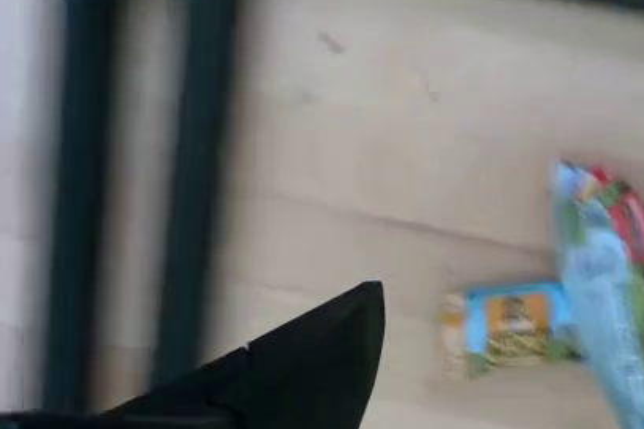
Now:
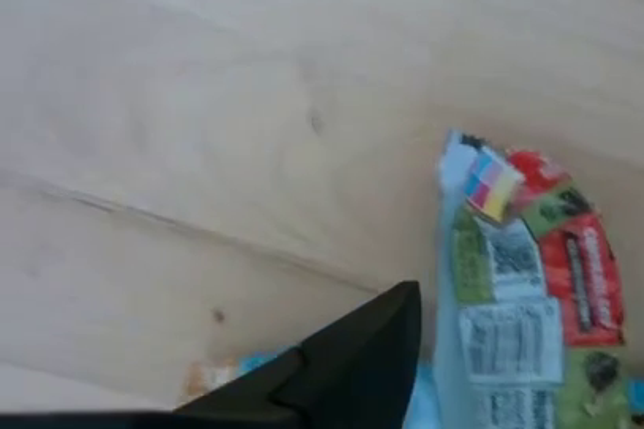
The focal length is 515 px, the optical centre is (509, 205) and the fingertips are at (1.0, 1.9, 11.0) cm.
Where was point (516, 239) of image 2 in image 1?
[596, 209]
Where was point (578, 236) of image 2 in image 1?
[628, 205]
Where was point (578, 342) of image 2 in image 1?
[636, 260]
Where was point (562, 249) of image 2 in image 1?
[621, 212]
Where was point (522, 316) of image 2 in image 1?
[604, 250]
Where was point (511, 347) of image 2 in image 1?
[601, 266]
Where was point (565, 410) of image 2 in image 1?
[633, 293]
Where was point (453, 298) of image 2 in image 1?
[566, 246]
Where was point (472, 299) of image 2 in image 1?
[576, 244]
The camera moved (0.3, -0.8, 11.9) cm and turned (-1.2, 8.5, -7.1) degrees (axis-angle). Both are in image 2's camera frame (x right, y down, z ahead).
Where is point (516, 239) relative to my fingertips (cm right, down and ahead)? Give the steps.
Same point in image 1: (596, 209)
Lens distortion: small
With the camera's turn undone = (596, 209) rotated by (1.2, -8.5, 7.1) degrees = (518, 204)
Shift in y = 204 − 239 = -35 px
Pixels from centre = 204 − 205 = -1 px
Depth = (focal length × move down − pixels from centre × move ahead) ÷ shift = (515 × (-0.8) − (-1) × 11.9) ÷ (-35) = (-412 − (-11.9)) ÷ (-35) = -400.1 ÷ (-35) = 11.4 cm
Right of the camera = (x − centre x) × depth ÷ focal length = (516 − 509) × 11.4 ÷ 515 = 0.2 cm
Down from the camera = (y − centre y) × depth ÷ focal length = (239 − 205) × 11.4 ÷ 515 = 0.8 cm
Offset = (right, down, depth) − fingertips = (0.2, 0.8, 11.4) − (1.0, 1.9, 11.0) = (-0.8, -1.1, 0.4) cm
Between the fingers? maybe
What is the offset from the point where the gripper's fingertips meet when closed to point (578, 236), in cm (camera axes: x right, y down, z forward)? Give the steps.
Same point in image 1: (628, 205)
Lens distortion: small
With the camera's turn undone = (628, 205) rotated by (1.2, -8.5, 7.1) degrees = (550, 204)
Shift in y = 204 − 236 = -32 px
Pixels from centre = 204 − 205 = -1 px
Depth = (focal length × move down − pixels from centre × move ahead) ÷ shift = (515 × (-0.8) − (-1) × 11.9) ÷ (-32) = (-412 − (-11.9)) ÷ (-32) = -400.1 ÷ (-32) = 12.5 cm
Right of the camera = (x − centre x) × depth ÷ focal length = (578 − 509) × 12.5 ÷ 515 = 1.7 cm
Down from the camera = (y − centre y) × depth ÷ focal length = (236 − 205) × 12.5 ÷ 515 = 0.8 cm
Offset = (right, down, depth) − fingertips = (1.7, 0.8, 12.5) − (1.0, 1.9, 11.0) = (0.7, -1.1, 1.5) cm
Between the fingers? no
